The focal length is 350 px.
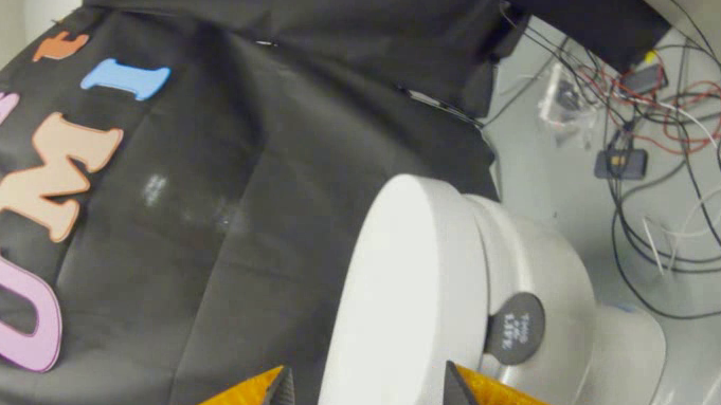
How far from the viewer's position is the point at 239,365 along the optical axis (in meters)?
0.557

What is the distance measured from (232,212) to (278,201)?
106mm

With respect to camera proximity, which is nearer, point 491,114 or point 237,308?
point 237,308

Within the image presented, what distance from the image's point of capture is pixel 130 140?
68.3cm

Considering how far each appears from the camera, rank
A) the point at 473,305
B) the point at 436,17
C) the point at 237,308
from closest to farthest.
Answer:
1. the point at 473,305
2. the point at 237,308
3. the point at 436,17

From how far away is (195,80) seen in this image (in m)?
0.811

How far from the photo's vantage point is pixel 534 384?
13.9 cm

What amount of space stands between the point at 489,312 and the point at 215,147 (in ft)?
2.453

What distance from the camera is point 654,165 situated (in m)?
0.440

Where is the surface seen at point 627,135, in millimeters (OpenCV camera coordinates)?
(521, -170, 527)

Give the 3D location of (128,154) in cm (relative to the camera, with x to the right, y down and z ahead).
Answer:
(-53.3, -14.2, 66.7)

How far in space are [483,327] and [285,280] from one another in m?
0.561

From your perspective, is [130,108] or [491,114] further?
[491,114]

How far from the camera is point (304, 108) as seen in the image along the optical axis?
88.5 cm

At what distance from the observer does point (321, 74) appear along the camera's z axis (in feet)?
3.056

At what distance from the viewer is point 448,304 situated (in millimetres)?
170

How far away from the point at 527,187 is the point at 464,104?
0.411 m
